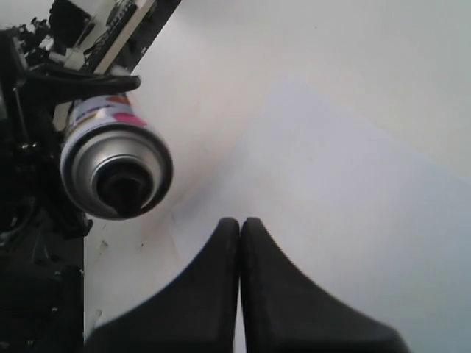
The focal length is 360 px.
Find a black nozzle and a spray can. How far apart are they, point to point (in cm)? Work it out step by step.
Black nozzle: pixel (125, 183), depth ≈ 19.7 cm
Spray can: pixel (116, 165), depth ≈ 19.5 cm
Difference across the image ≈ 1.0 cm
Depth difference = 19.7 - 19.5 = 0.2 cm
Distance = √(difference across the image² + depth difference²) = √(1.0² + 0.2²) = 1.0 cm
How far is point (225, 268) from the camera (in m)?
0.083
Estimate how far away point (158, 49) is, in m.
0.835
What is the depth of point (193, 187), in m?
0.448
